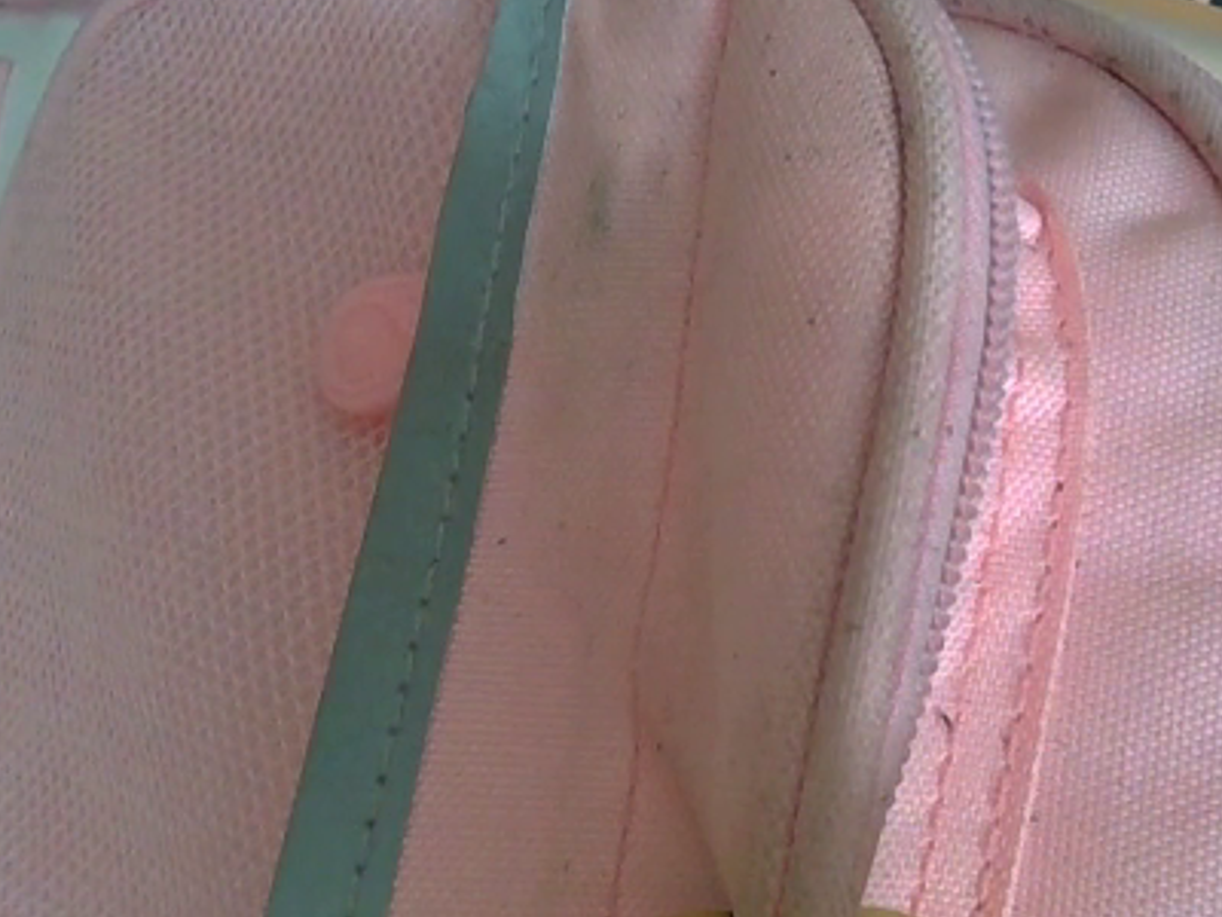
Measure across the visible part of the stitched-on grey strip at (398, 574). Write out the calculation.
Actual size ~ 1.0 cm
Edge pixels: (359, 565), (460, 589)
Size in the image = sqrt((460 - 359)**2 + (589 - 565)**2) = 104 px
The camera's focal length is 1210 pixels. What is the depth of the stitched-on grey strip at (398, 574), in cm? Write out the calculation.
Distance from the camera = focal length * actual size / size in the image = 1210 * 1.0 / 104 = 11.6 cm
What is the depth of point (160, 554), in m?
0.122
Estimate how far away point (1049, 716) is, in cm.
11.4
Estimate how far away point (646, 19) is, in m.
0.115
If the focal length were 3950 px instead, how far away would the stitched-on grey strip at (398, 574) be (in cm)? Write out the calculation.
Distance from the camera = focal length * actual size / size in the image = 3950 * 1.0 / 104 = 38.0 cm
